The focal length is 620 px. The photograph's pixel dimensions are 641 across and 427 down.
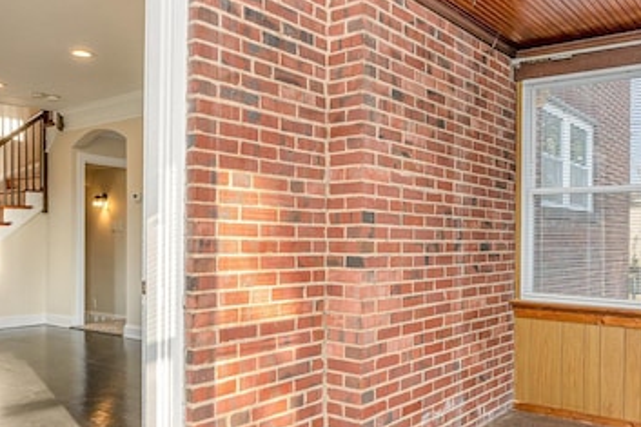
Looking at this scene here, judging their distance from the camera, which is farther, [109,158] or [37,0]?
[109,158]

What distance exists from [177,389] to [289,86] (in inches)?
55.6

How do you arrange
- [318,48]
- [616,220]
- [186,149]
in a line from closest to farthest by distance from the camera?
[186,149]
[318,48]
[616,220]

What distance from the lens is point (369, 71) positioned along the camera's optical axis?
9.91 feet

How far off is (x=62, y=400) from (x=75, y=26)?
8.67ft

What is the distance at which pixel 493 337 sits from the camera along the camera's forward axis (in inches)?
158

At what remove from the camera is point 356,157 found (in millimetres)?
3005

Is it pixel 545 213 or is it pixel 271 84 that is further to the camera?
pixel 545 213

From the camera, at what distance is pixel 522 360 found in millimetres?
4196

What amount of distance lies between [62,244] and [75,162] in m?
1.11

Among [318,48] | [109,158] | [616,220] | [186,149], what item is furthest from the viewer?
[109,158]

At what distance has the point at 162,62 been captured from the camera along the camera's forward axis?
8.47ft

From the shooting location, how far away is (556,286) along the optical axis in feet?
13.6

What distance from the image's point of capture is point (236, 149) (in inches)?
107

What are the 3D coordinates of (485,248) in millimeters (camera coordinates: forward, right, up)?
(3953, 1092, -228)

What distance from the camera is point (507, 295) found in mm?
4189

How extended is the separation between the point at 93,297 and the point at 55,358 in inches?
137

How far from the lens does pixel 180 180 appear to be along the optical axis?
2.56 metres

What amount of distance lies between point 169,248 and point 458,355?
1940 millimetres

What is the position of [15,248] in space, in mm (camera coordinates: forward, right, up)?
(8651, -3851, -461)

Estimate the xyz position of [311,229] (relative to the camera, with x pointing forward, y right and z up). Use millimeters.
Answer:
(3041, -34, -82)

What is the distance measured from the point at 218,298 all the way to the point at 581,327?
8.43 feet

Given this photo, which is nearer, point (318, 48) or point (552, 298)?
point (318, 48)
